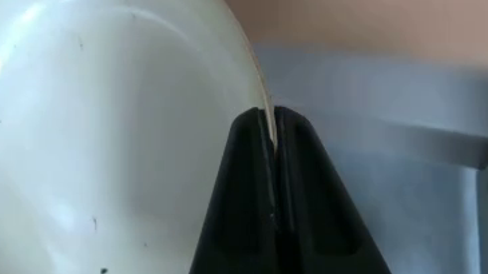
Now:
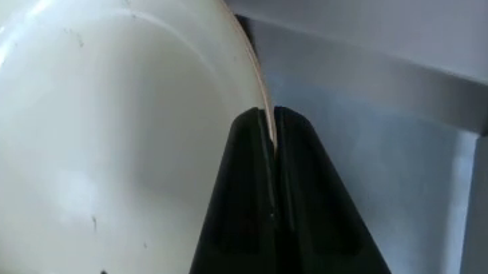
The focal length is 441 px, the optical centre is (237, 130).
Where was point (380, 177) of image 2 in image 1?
[395, 216]
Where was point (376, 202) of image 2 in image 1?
[395, 240]
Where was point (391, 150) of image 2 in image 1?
[402, 190]
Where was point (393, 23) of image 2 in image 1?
[377, 89]
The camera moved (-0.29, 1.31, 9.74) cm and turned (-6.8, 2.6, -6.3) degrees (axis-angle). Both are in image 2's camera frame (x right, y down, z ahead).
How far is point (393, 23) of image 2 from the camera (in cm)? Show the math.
Match in image 1: (377, 89)
Lens distortion: small
Corrected for the turn = (377, 89) rotated by (6.8, -2.6, 6.3) degrees = (364, 51)
Disparity in x = 364 - 393 = -29 px
Pixels from centre = 364 - 237 = 127 px
Depth = (focal length · move right - pixels from centre · move ahead) / disparity = (441 · (-0.29) - 127 · 9.74) / (-29) = (-127.89 - 1236.98) / (-29) = -1364.87 / (-29) = 47.1 cm
